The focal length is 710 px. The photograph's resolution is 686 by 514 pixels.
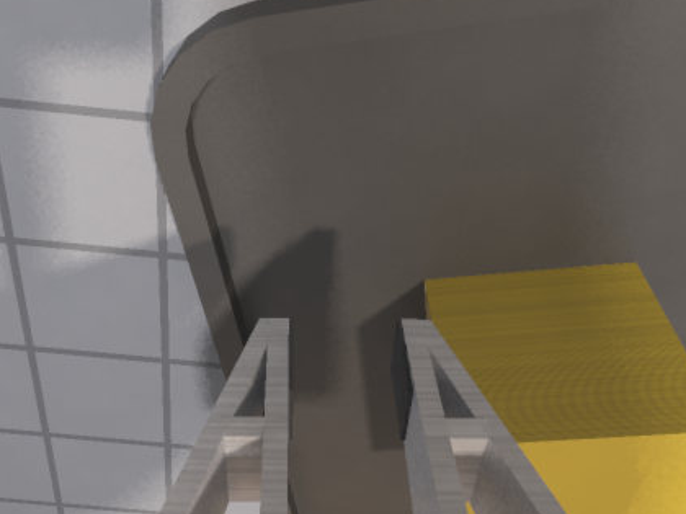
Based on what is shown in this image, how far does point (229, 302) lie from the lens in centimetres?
17.5

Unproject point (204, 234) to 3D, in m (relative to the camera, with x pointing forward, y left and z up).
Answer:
(0.162, 0.032, 0.005)

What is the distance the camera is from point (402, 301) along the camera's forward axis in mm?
186

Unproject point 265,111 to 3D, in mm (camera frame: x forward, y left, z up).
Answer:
(152, 17, 31)

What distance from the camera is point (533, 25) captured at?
0.466 feet

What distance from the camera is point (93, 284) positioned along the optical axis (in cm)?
18.5

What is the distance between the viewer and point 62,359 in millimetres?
202

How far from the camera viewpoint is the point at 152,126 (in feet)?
0.48

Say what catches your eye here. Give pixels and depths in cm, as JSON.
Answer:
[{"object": "tray", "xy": [557, 175], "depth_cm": 16.3}, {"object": "block", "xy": [592, 402], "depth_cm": 14.6}]

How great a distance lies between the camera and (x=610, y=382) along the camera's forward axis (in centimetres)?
15.0

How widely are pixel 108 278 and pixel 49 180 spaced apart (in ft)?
0.10

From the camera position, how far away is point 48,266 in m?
0.18
